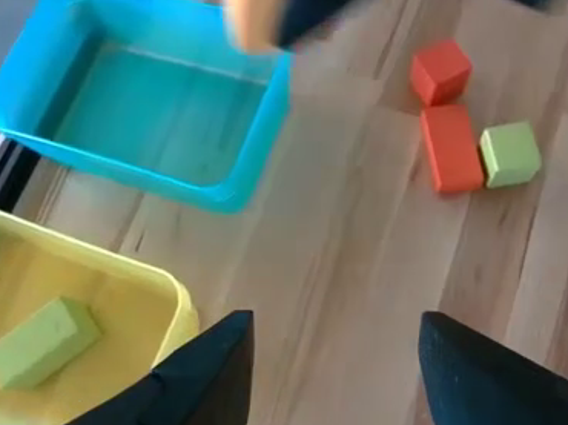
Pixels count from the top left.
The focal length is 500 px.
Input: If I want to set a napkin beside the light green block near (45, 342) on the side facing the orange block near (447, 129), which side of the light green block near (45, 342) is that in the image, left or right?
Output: right
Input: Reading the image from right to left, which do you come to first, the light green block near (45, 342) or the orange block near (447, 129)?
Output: the orange block
